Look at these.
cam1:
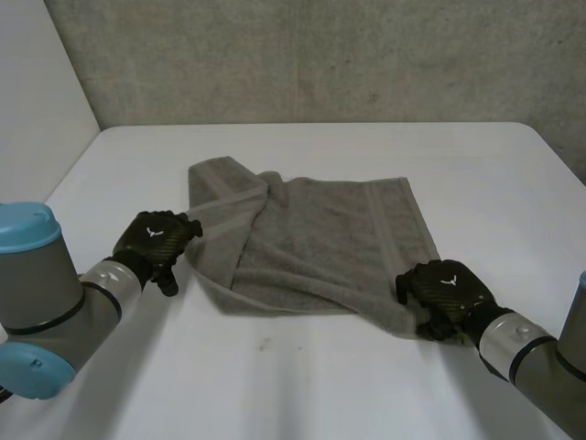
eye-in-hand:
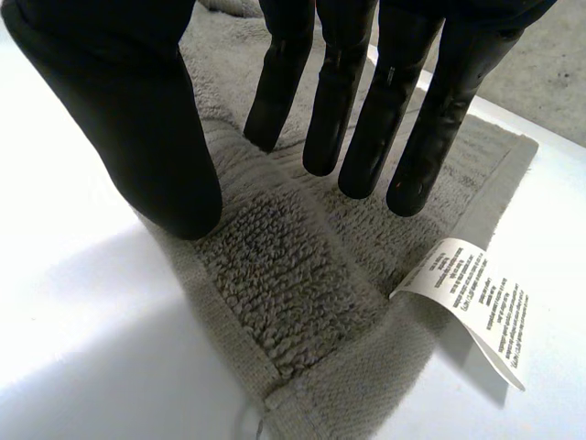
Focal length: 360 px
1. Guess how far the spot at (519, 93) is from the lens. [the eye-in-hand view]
59.1 cm
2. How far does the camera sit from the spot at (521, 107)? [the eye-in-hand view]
59.3 cm
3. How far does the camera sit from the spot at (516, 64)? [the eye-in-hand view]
58.3 cm
